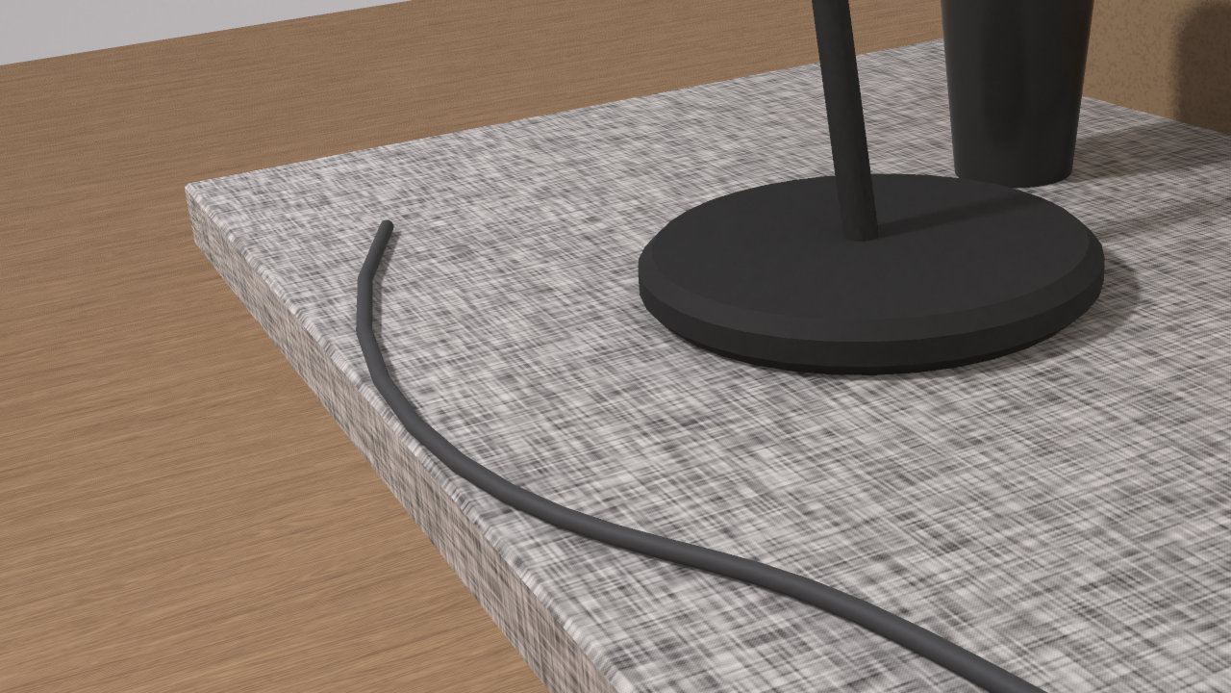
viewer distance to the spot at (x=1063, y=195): 62.6 cm.
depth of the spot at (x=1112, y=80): 73.6 cm.
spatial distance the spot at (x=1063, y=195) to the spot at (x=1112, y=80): 13.7 cm.
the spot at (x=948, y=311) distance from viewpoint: 48.1 cm.
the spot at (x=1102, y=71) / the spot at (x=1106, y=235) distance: 18.5 cm.
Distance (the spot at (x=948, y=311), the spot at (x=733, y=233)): 10.1 cm.
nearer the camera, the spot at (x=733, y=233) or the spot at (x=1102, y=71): The spot at (x=733, y=233).
